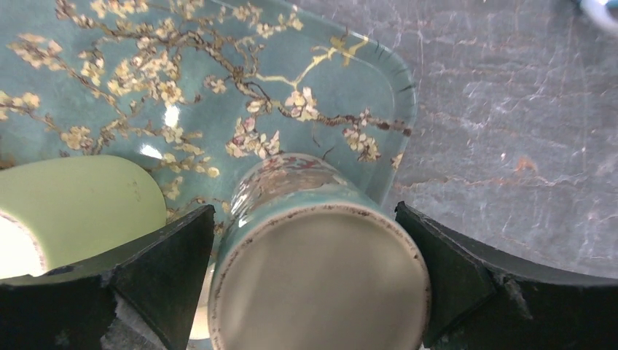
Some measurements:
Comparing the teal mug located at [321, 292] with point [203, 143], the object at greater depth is point [203, 143].
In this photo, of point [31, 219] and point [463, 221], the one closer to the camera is point [31, 219].
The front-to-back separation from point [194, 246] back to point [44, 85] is 8.6cm.
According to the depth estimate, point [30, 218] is 12.5cm from the camera.
